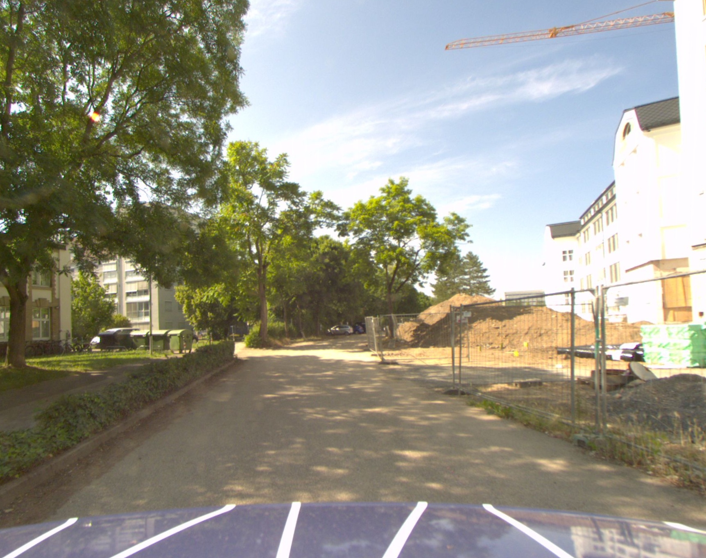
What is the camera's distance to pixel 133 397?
5844mm

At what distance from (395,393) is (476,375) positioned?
469 cm

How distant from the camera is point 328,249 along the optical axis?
36887 millimetres

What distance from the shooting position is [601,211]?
62.2 meters

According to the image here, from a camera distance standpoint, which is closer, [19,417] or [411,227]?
[19,417]

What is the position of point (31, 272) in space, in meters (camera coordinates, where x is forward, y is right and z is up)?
(6.03, -5.86, 0.15)

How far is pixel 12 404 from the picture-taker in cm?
671

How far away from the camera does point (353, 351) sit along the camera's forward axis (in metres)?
22.5

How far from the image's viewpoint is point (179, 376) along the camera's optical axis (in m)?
8.06

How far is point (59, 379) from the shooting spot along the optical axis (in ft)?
32.3

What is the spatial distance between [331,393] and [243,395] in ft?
7.36

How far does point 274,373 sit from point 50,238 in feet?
27.9

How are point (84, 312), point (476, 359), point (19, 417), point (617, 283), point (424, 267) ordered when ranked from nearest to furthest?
point (19, 417)
point (476, 359)
point (424, 267)
point (84, 312)
point (617, 283)

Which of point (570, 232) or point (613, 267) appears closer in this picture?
point (613, 267)

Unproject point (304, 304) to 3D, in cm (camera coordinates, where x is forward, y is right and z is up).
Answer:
(3525, -479, -249)

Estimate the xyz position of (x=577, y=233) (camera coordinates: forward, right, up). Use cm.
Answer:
(7761, 4047, 786)

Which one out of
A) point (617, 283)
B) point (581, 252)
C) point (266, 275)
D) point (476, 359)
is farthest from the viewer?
point (581, 252)

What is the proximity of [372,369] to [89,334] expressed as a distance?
36.7 metres

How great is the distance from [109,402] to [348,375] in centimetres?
822

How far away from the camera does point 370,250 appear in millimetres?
30397

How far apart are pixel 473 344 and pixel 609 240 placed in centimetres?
4906

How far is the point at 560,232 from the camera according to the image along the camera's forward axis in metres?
79.4

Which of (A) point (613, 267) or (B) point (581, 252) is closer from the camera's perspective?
(A) point (613, 267)
